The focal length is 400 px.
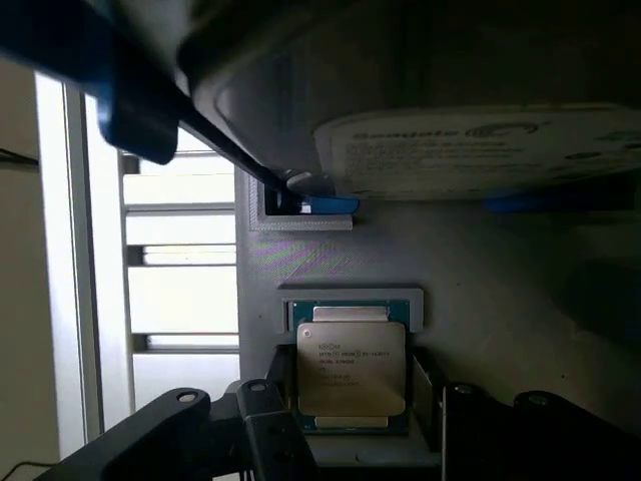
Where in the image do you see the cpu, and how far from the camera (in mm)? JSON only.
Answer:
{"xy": [352, 373], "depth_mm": 146}

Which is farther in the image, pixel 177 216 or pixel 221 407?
pixel 177 216

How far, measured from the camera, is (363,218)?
15.9 cm

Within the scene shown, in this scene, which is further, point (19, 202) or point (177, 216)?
point (19, 202)

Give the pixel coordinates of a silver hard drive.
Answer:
(482, 151)

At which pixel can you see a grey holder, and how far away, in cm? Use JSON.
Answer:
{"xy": [418, 310], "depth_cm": 14.9}

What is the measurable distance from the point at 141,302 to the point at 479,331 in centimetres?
14.5

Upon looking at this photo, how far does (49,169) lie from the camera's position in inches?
6.58

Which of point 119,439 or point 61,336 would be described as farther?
point 61,336

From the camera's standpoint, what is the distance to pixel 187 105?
44mm

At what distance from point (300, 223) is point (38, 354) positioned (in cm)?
34.7

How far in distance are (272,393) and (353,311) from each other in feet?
0.18

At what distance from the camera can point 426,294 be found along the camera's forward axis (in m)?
0.16

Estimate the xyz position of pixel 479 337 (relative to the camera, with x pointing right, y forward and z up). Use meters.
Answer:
(0.065, 0.161, -0.038)

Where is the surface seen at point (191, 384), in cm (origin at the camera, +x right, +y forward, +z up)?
(-5.7, 17.5, -6.2)

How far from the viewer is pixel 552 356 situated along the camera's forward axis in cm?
16.0

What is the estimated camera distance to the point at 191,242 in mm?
170

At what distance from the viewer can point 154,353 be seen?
17.5 centimetres

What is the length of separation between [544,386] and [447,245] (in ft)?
0.24

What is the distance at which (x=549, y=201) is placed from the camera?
135 mm
